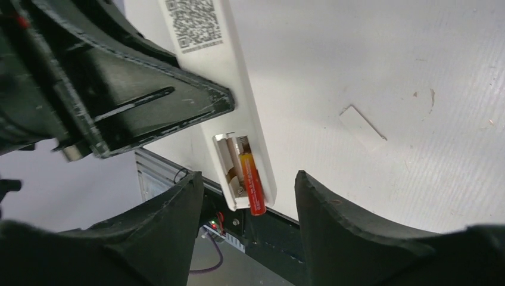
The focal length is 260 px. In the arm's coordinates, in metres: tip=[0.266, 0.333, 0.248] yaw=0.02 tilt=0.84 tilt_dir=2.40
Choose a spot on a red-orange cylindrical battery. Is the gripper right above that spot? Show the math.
Red-orange cylindrical battery: pixel (251, 176)
Where the gripper would land: (368, 111)
Error right in the picture ≈ -0.011 m
Error up in the picture ≈ -0.010 m
Picture right, in the arm's axes = (cos(yaw), sin(yaw)) = (cos(0.02), sin(0.02)) = (1.000, 0.020)
Picture up, in the arm's axes = (-sin(yaw), cos(yaw)) = (-0.020, 1.000)
Move = error right * picture right + error up * picture up = -0.011 * (1.000, 0.020) + (-0.010) * (-0.020, 1.000) = (-0.011, -0.010) m
Goal = tip + move = (0.266, 0.333) + (-0.011, -0.010) = (0.255, 0.323) m
Length of the move = sqrt((-0.011)^2 + (-0.010)^2) = 0.015 m
Lined up (within 0.02 m)? 0.015 < 0.02, so yes
